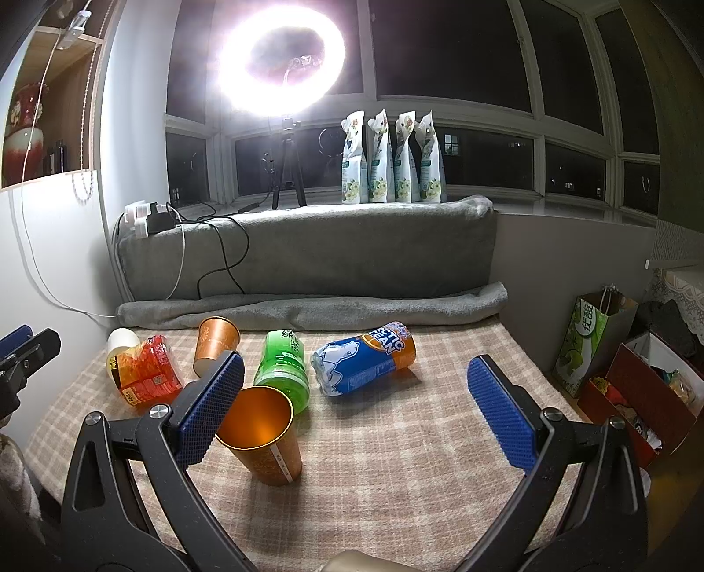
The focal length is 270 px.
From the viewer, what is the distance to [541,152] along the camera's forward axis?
1062 mm

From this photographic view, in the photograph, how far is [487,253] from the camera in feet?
1.551

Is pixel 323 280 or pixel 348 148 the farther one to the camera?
pixel 348 148

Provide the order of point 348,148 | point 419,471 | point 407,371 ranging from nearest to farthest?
point 419,471, point 407,371, point 348,148

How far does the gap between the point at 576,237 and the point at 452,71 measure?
1043 mm

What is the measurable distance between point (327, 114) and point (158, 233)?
91.9 centimetres

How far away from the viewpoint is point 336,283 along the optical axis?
49.7cm

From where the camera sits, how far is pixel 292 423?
19.1cm

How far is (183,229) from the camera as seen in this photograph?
468 mm

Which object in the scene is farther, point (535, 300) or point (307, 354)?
point (535, 300)

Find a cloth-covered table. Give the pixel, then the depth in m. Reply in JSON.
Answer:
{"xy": [396, 462], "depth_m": 0.221}

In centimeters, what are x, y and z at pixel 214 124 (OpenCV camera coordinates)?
(-65.7, -72.3, 100.8)

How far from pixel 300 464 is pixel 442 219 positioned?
0.425 m

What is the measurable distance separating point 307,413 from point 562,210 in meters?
1.602

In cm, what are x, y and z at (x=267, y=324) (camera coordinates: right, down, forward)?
(-15.3, 8.3, 46.5)

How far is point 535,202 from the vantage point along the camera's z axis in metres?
1.169

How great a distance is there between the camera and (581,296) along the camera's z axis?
0.500 m

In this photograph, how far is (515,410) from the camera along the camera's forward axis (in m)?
0.065

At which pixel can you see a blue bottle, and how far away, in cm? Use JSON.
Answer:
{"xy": [363, 359], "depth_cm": 31.1}

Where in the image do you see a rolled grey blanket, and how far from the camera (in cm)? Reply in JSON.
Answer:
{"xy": [308, 310], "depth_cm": 46.6}
